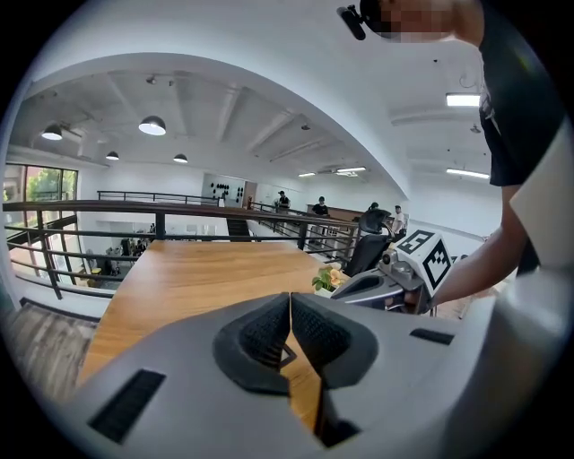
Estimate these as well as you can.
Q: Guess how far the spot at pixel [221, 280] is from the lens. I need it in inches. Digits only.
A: 18.7
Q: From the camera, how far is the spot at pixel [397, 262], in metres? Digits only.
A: 0.178
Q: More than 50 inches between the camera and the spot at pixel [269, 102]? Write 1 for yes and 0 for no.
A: 1
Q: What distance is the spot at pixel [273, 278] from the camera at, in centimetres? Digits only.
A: 57.2
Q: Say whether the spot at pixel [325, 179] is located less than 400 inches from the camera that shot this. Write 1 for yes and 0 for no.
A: 1
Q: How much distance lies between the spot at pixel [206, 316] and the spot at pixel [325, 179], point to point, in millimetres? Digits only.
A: 5977
